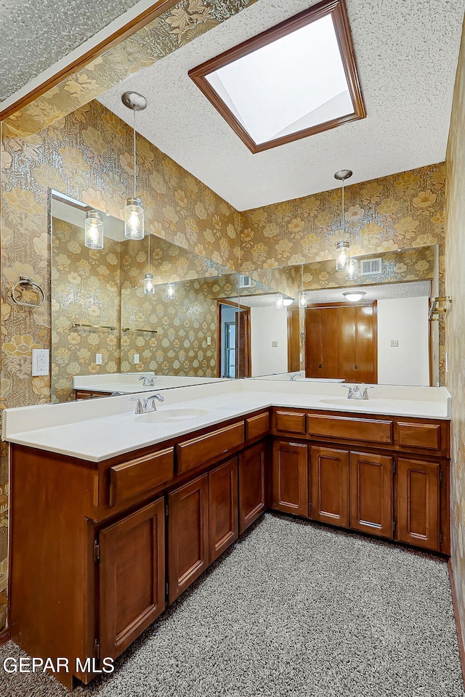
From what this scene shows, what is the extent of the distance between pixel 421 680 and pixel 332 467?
44.3 inches

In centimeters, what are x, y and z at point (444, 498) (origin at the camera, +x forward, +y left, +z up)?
(198, -123, -87)

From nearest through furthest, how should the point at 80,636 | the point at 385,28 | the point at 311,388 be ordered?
the point at 80,636, the point at 385,28, the point at 311,388

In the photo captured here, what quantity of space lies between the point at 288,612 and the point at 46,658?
1.03 metres

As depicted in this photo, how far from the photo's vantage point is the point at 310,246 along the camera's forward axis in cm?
305

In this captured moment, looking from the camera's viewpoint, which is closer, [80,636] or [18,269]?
[80,636]

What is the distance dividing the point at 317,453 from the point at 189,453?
3.61 ft

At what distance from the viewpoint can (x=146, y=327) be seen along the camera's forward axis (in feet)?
7.39

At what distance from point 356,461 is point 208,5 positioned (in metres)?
2.32

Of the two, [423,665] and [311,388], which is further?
[311,388]

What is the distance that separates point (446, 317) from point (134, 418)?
6.81ft

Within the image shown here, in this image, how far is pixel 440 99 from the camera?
1907 millimetres

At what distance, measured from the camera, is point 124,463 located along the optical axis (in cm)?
128

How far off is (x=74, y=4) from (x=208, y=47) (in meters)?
0.80

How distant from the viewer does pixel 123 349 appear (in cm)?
206

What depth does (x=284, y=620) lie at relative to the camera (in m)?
1.55

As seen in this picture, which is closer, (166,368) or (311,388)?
(166,368)

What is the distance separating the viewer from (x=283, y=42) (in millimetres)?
1655

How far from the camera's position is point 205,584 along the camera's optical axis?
1795 mm

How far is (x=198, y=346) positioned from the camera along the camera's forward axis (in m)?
2.75

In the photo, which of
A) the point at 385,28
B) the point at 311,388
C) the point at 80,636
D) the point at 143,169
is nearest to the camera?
the point at 80,636

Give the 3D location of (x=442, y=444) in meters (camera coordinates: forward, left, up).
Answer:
(1.98, -1.23, -0.56)

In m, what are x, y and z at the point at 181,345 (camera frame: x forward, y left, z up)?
(2.59, 0.39, 0.02)
